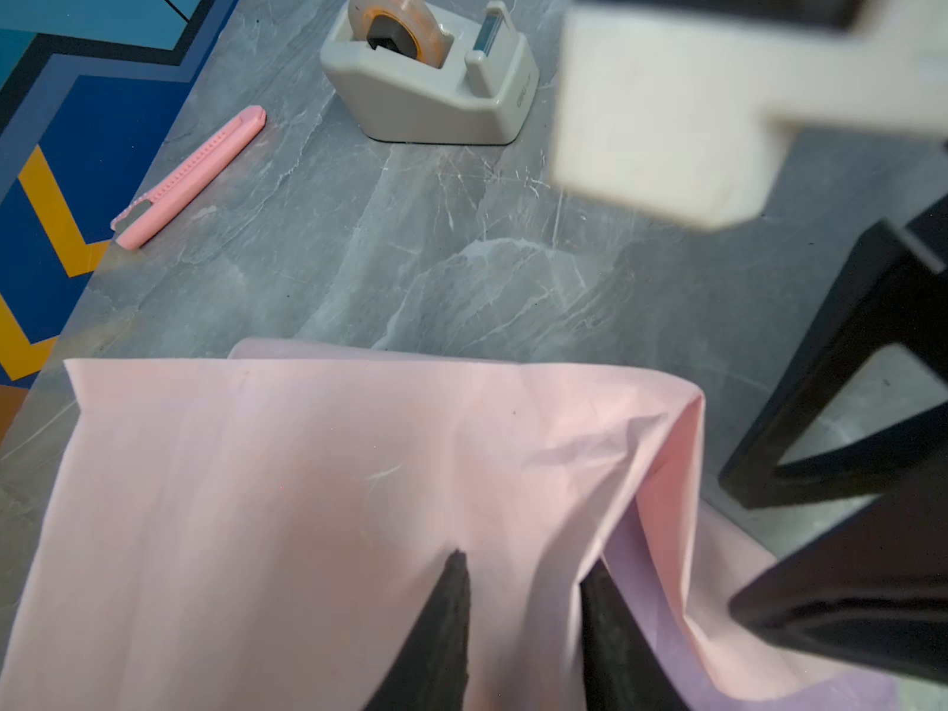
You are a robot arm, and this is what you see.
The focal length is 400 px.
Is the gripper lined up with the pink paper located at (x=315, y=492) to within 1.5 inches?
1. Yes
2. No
2. No
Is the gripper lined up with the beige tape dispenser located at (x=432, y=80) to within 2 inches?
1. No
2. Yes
1. No
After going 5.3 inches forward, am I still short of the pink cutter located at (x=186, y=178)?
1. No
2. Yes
2. Yes
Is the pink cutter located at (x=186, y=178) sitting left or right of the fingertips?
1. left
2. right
1. left
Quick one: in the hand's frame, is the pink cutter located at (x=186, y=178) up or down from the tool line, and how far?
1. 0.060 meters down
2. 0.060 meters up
2. 0.060 meters up
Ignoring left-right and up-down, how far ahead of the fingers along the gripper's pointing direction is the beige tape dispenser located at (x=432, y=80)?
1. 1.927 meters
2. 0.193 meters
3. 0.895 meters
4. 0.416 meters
2. 0.193 meters
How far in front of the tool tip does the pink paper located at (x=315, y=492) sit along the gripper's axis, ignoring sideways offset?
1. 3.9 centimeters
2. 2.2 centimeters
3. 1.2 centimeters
2. 2.2 centimeters
